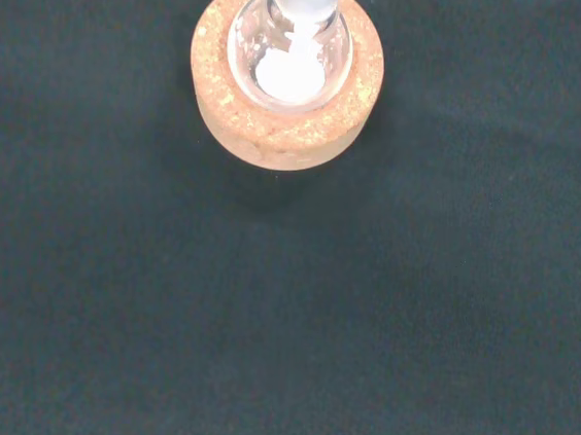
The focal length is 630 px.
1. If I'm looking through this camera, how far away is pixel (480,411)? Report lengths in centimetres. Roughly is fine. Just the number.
26
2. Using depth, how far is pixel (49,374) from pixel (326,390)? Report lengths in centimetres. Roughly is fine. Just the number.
11
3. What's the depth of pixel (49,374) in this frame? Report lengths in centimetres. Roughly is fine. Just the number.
25
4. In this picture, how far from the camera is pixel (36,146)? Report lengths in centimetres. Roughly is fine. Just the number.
27
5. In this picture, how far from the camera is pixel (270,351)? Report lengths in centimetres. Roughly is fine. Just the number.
25
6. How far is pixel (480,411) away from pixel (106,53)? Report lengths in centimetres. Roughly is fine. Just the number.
22
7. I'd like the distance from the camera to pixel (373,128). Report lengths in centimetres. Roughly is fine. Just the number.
28
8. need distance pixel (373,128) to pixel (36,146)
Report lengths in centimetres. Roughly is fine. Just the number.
14
